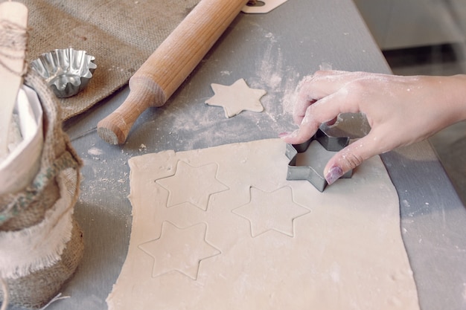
measured depth of the beige dough at pixel (237, 98)	0.730 metres.
the metal cookie cutter at pixel (314, 158) camera range	0.667 metres.
viewer distance to the rolling pin handle	0.679 metres.
